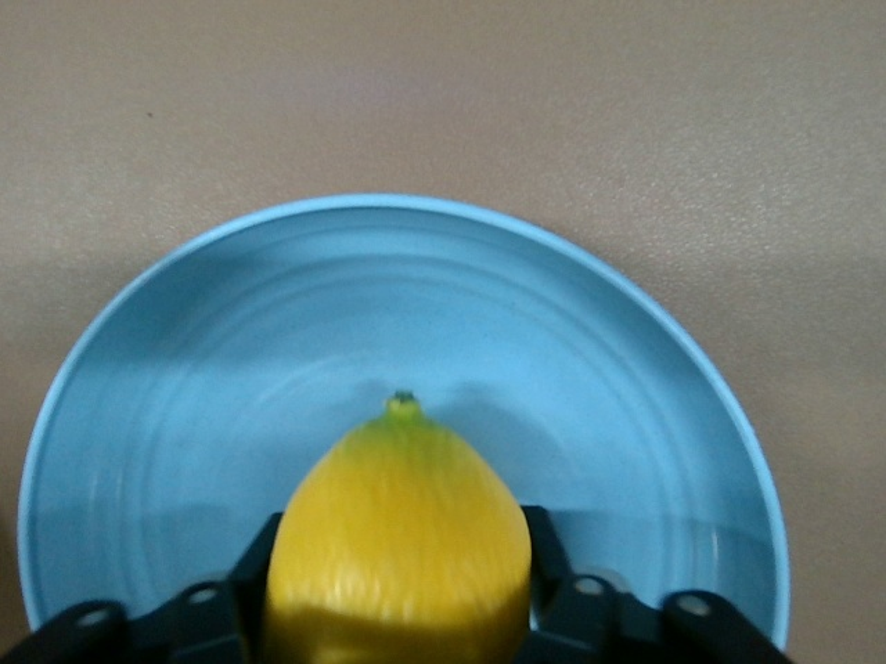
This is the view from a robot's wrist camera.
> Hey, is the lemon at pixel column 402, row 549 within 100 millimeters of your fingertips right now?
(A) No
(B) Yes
B
